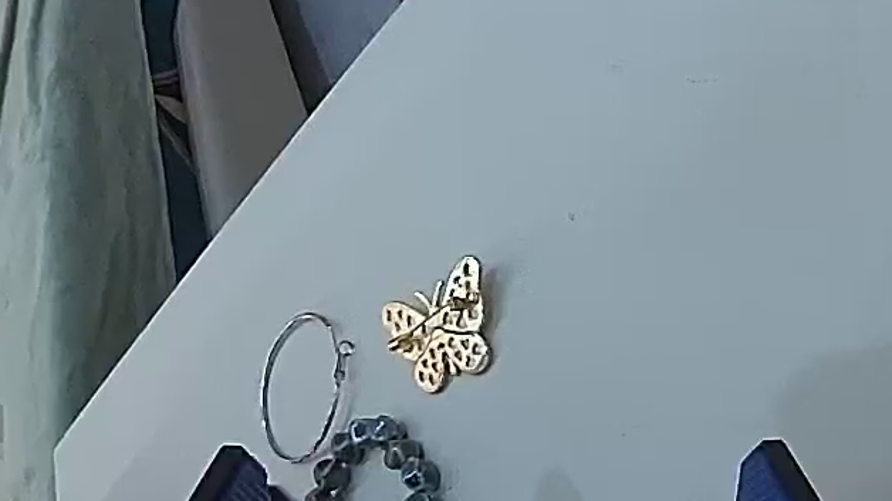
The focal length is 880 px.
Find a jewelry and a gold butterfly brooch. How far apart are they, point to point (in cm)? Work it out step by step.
Jewelry: at (365, 437), depth: about 24.6 cm
Gold butterfly brooch: at (443, 334), depth: about 23.8 cm
Gap across the image: about 3.9 cm
Depth gap = 24.6 - 23.8 = 0.8 cm
Straight-line distance = sqrt(gap across the image^2 + depth gap^2) = sqrt(3.9^2 + 0.8^2) = 4.0 cm
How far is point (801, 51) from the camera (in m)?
0.19
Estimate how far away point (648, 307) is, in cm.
19.9
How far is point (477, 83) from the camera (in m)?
0.26
